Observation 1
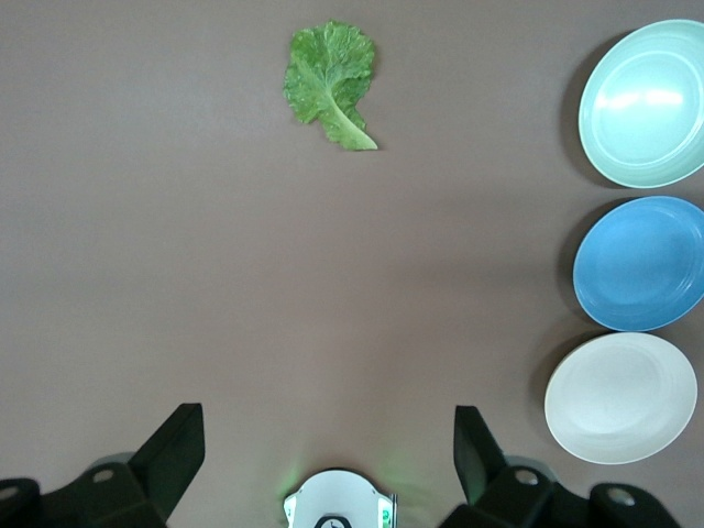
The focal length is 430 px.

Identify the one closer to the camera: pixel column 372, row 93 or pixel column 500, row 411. pixel column 372, row 93
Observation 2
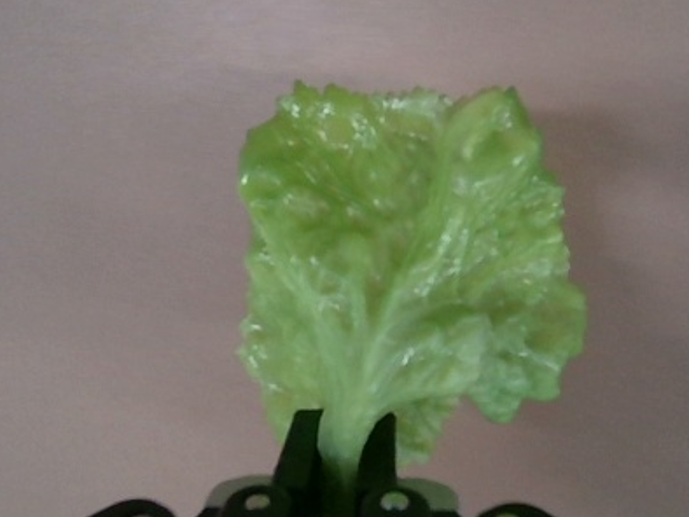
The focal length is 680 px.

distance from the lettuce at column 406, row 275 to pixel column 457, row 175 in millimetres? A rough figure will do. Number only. 29
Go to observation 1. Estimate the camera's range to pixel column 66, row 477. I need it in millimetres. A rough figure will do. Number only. 751
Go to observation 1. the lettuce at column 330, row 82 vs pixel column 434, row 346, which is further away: pixel column 434, row 346
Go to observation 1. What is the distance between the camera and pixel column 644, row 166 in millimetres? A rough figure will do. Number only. 566
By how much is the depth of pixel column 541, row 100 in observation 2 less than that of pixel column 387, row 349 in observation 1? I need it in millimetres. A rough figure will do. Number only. 445
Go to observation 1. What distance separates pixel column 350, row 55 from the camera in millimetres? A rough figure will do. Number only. 536
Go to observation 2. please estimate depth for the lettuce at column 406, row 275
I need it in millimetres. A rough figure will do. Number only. 153
